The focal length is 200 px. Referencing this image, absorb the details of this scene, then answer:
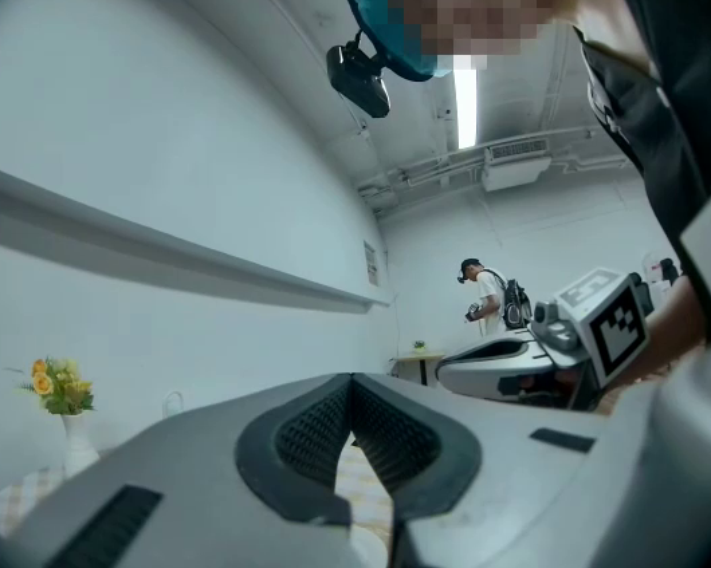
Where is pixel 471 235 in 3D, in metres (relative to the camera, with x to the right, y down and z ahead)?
(1.758, -0.725, 2.789)

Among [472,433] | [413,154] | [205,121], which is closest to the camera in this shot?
[472,433]

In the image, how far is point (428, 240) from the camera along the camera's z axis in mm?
3059

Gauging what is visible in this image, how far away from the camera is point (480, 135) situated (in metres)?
2.126

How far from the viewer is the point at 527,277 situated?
2.373m

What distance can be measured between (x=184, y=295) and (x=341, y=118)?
2.084 m

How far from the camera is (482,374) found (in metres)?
0.158

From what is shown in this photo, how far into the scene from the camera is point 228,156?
2.626 ft

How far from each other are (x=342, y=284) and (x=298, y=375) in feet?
2.652

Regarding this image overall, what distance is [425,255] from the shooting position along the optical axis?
3.039m

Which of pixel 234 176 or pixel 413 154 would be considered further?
pixel 413 154

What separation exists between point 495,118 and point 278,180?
280.5cm

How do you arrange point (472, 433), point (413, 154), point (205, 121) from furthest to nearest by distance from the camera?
point (413, 154), point (205, 121), point (472, 433)

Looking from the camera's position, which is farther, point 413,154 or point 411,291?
point 411,291

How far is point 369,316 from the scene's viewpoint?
2496 millimetres

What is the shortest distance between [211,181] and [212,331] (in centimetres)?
66.9

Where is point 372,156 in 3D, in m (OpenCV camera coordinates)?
(0.218, -1.572, 2.218)

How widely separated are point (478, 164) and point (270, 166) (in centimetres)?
278.5

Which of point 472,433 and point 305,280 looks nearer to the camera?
point 472,433

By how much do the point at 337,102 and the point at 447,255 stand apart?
2.454 meters

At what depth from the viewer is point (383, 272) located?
296.0cm

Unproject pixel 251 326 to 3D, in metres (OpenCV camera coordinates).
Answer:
(-0.539, 0.225, 0.973)

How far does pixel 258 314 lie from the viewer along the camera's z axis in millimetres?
1029
